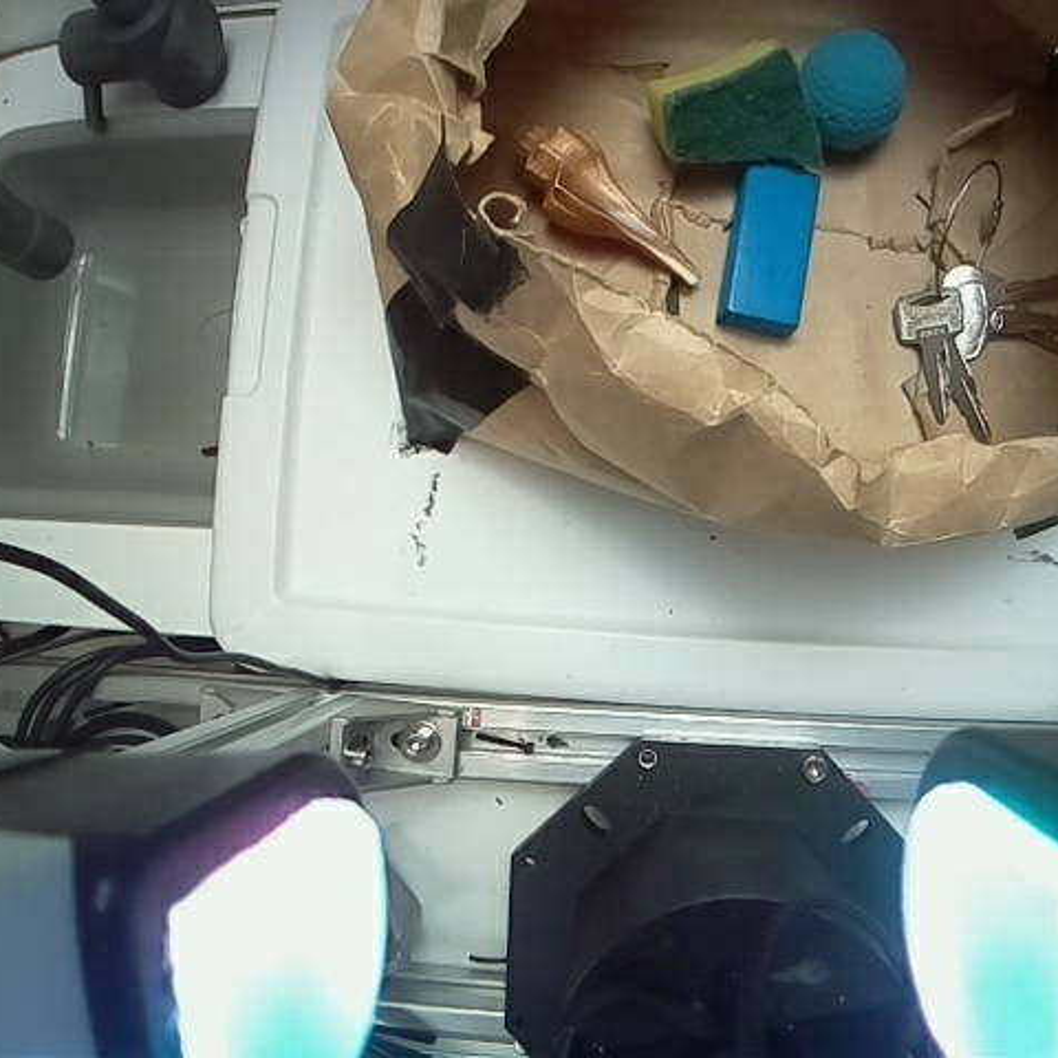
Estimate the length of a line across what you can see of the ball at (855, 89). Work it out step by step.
Actual span ≈ 3.8 cm
Endpoints: (807, 101), (906, 77)
Span in pixels = √((906 − 807)² + (101 − 77)²) = 102 px
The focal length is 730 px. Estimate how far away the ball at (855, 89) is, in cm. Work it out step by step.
Distance = focal length × actual span ÷ span in pixels = 730 × 3.8 ÷ 102 = 27.2 cm
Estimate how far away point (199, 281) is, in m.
0.289
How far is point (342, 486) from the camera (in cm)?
27.8
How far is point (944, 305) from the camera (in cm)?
27.6
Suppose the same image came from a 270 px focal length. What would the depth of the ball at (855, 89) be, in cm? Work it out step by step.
Distance = focal length × actual span ÷ span in pixels = 270 × 3.8 ÷ 102 = 10.1 cm
